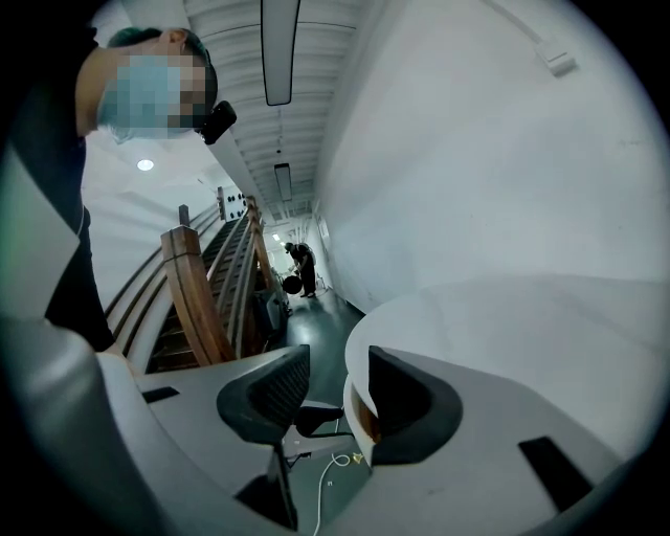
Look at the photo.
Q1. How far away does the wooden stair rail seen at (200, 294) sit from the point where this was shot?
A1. The camera is 25.6 in from the wooden stair rail seen at (200, 294).

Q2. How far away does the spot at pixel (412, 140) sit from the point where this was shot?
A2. The camera is 25.1 in from the spot at pixel (412, 140).

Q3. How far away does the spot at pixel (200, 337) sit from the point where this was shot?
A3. The camera is 24.6 in from the spot at pixel (200, 337).

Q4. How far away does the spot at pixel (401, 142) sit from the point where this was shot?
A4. The camera is 28.1 in from the spot at pixel (401, 142).

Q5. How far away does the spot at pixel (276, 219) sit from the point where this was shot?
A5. The camera is 164.8 in from the spot at pixel (276, 219).

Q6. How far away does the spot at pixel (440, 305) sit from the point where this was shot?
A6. The camera is 15.9 in from the spot at pixel (440, 305).

